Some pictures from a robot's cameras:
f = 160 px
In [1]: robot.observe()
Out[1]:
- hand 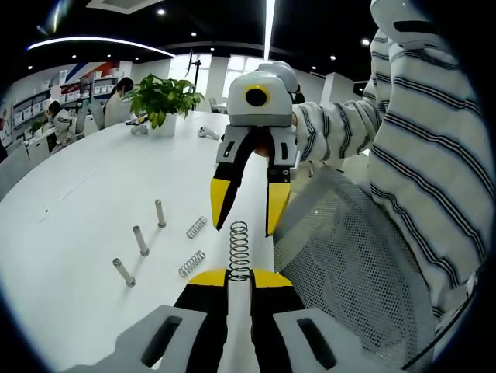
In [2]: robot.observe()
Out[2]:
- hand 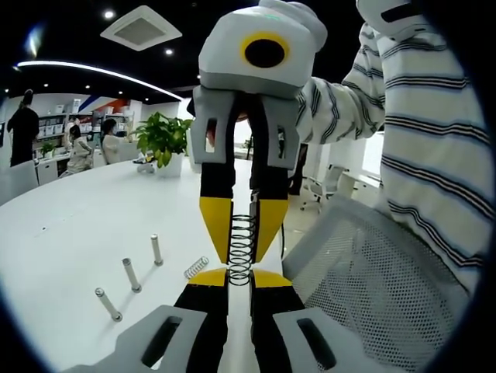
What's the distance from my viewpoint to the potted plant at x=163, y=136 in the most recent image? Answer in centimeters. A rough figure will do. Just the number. 65
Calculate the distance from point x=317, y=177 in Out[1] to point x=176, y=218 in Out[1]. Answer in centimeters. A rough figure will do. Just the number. 29
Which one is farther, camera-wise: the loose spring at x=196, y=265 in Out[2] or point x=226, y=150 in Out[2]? loose spring at x=196, y=265 in Out[2]
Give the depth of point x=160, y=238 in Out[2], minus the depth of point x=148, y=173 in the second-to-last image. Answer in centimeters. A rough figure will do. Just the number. -12
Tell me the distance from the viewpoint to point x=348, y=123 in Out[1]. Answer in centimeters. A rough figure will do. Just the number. 23
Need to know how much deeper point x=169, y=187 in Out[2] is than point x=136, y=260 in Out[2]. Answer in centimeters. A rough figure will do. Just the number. 40
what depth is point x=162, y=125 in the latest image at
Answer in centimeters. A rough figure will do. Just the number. 63
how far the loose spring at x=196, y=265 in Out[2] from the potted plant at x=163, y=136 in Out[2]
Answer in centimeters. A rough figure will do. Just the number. 63
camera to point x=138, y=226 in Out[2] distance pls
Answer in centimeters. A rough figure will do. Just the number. 33
